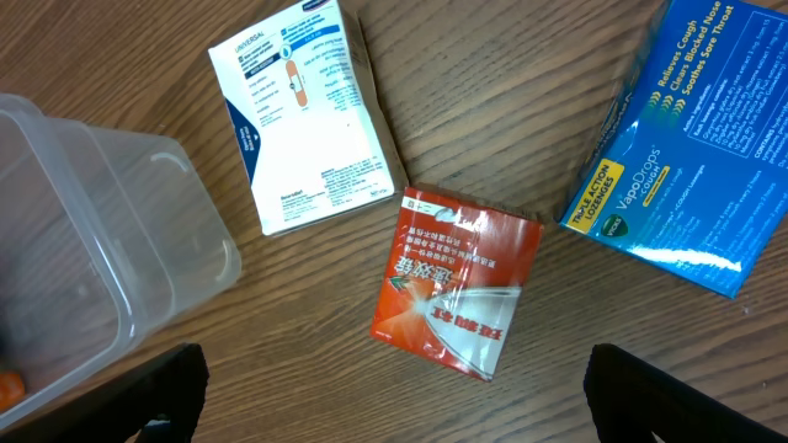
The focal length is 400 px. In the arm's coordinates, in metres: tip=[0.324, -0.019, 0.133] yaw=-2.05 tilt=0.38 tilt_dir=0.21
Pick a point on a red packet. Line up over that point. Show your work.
Red packet: at (463, 247)
Where the gripper would land: (446, 258)
Offset right in the image: about 0.008 m
Offset up in the image: about 0.006 m
Image right, in the arm's axes = (cos(yaw), sin(yaw)) = (cos(-2.05), sin(-2.05)) = (-0.461, -0.887)
Image up, in the arm's axes = (-sin(yaw), cos(yaw)) = (0.887, -0.461)
Move = offset right * image right + offset up * image up = 0.008 * (-0.461, -0.887) + 0.006 * (0.887, -0.461) = (0.002, -0.010) m
Target = tip + move = (0.324, -0.019) + (0.002, -0.010) = (0.326, -0.029) m
Distance to move = sqrt(0.002^2 + (-0.010)^2) = 0.010 m
Lined up to begin with (within 0.02 m)? 0.010 < 0.02, so yes
